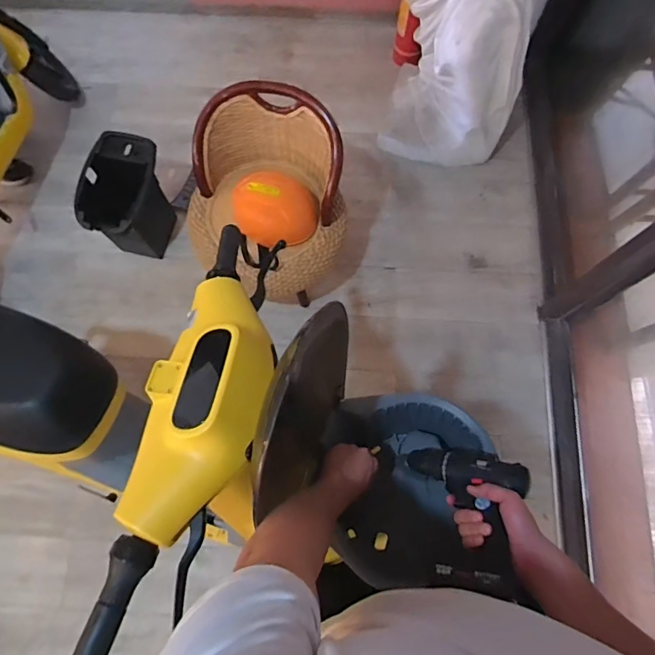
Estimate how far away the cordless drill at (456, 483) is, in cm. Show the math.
Edge pixels: (435, 448), (540, 610)
Real size ≈ 26.6 cm
Apparent size = √((540 - 435)² + (610 - 448)²) = 193 px
Focal length ≈ 460 px
Depth = focal length × real size / apparent size = 460 × 26.6 / 193 = 63.4 cm
